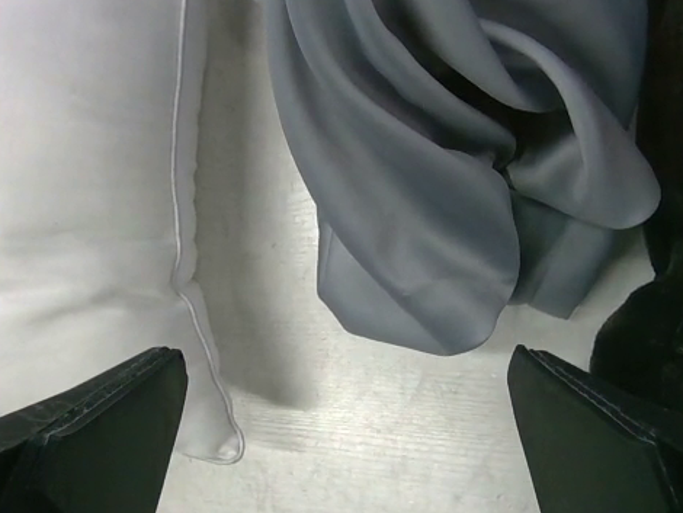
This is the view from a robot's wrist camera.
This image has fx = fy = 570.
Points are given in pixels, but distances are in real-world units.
Say how far the point at x=256, y=38 is from the point at x=547, y=196.
23.2 centimeters

Tell me how far into the scene the point at x=256, y=38 sits, measured from the camera.
37.7 centimeters

Any idea how far the point at x=233, y=246 is from the point at x=311, y=413?
12.0 centimeters

Which sits further from the lens, the point at x=241, y=202 or the point at x=473, y=208?
the point at x=241, y=202

the point at x=311, y=413 further from lens than the point at x=547, y=196
yes

